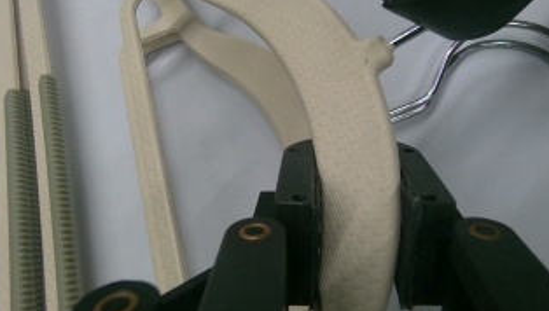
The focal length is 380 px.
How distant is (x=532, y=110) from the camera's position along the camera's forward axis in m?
0.118

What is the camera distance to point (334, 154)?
8.0 centimetres

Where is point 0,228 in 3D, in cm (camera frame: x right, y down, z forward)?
(-10.4, 2.8, 15.5)

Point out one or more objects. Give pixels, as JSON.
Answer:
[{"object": "cream hanger", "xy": [333, 89]}]

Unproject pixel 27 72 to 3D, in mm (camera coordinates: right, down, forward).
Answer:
(-112, -38, 183)

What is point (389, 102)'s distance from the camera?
133 mm

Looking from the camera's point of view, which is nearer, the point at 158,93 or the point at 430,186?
the point at 430,186

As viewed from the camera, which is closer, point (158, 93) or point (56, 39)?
point (158, 93)

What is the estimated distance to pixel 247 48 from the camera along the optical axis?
0.149 metres

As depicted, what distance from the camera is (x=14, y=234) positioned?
0.494ft

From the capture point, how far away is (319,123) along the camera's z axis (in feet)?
0.271

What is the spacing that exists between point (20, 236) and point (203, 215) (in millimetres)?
72

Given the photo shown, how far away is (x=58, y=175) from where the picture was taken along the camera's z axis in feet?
0.515

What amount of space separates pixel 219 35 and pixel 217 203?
6.8cm

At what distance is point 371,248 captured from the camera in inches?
2.99

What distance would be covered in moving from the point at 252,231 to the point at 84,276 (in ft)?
0.327

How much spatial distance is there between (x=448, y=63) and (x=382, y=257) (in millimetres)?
88

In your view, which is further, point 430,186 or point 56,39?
point 56,39
